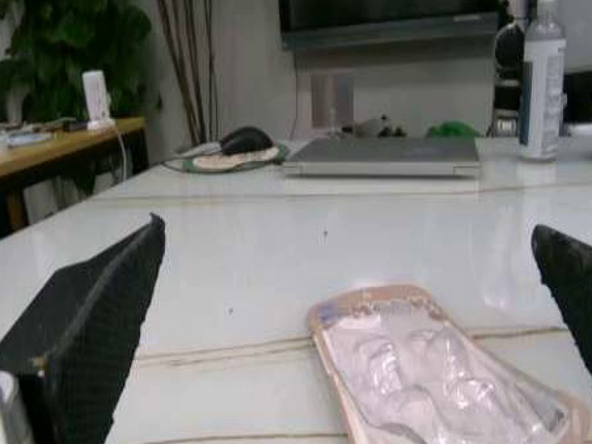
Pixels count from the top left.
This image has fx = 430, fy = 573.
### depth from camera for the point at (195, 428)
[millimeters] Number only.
258

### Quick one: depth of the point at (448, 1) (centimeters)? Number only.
212.3

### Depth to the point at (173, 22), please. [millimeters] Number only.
2548

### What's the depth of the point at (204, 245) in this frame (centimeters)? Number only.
49.8

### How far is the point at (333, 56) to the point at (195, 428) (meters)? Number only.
2.395

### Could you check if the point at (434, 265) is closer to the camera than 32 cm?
No

